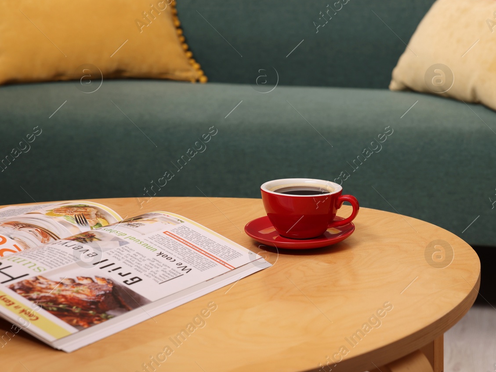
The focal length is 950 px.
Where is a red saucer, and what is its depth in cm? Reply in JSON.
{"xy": [293, 243], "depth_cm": 120.0}
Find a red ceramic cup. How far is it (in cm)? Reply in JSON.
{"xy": [305, 206], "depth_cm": 119.9}
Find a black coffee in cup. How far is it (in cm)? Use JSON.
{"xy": [302, 191], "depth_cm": 124.7}
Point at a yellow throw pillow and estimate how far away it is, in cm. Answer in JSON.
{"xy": [492, 48], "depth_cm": 207.9}
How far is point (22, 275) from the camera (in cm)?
105.1
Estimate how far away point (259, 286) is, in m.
1.11
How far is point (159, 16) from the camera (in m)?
2.58
